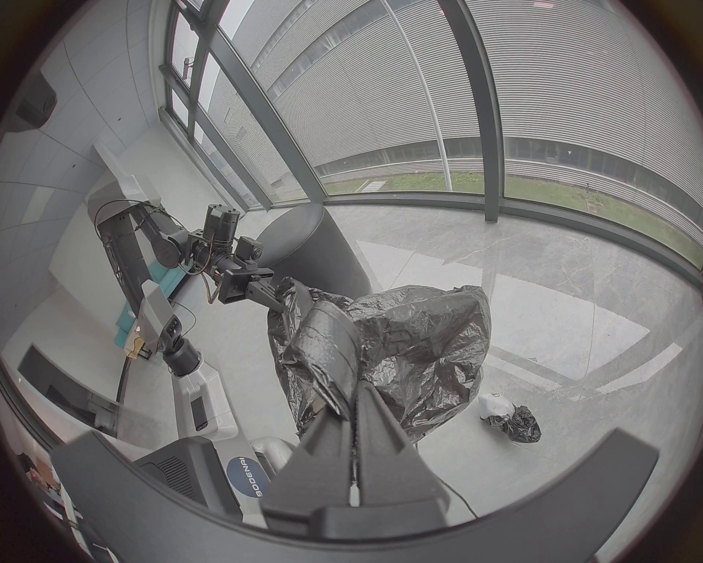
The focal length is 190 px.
When the spot at (297, 121) and the spot at (421, 176) are compared by camera distance, the farther is the spot at (297, 121).
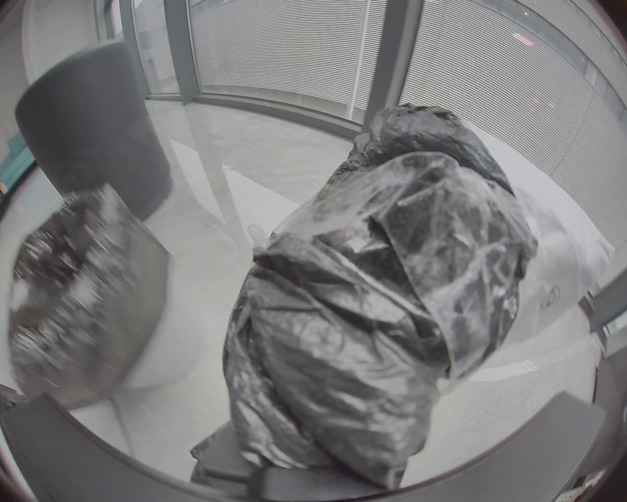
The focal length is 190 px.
When the spot at (196, 285) and the spot at (248, 177) are compared by camera distance, the farther is the spot at (248, 177).
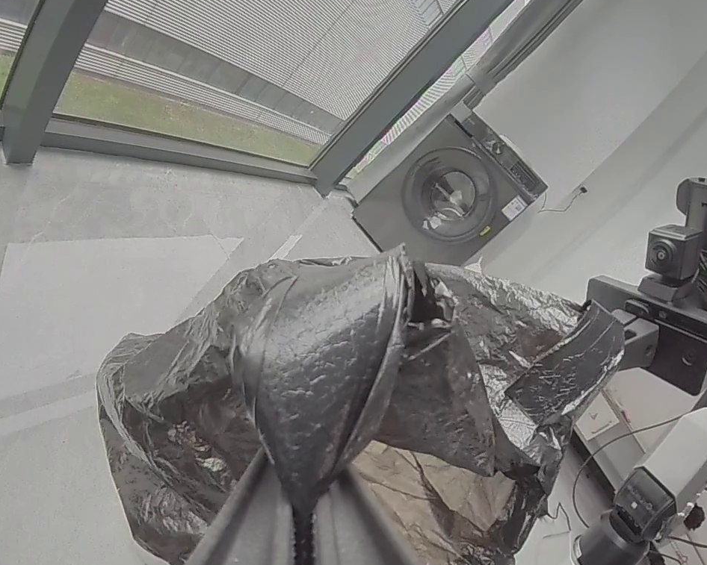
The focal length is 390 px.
When the spot at (520, 157) and the spot at (1, 139) are compared by camera distance, the farther is the spot at (520, 157).
